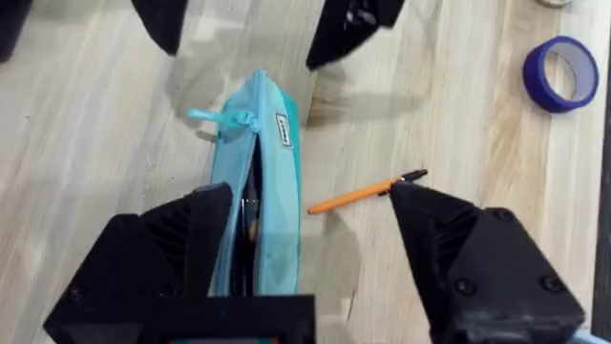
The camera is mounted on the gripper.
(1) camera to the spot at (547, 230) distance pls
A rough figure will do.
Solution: The spot at (547, 230) sits about 17 inches away.
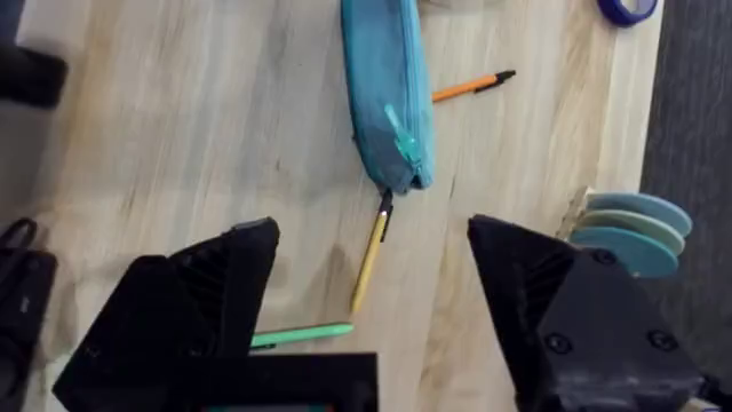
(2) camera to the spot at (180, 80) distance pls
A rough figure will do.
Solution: The spot at (180, 80) sits about 16 inches away.
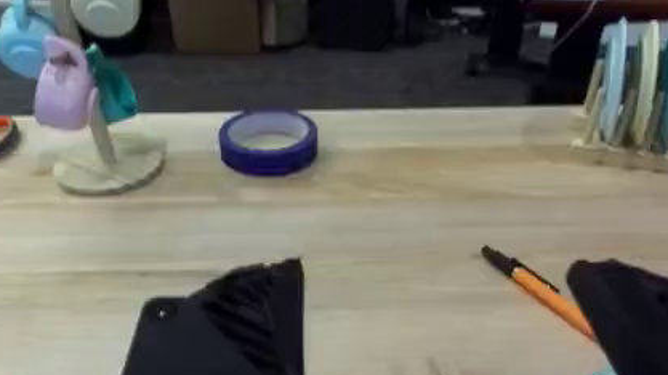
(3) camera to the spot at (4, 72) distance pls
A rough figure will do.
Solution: The spot at (4, 72) sits about 117 inches away.
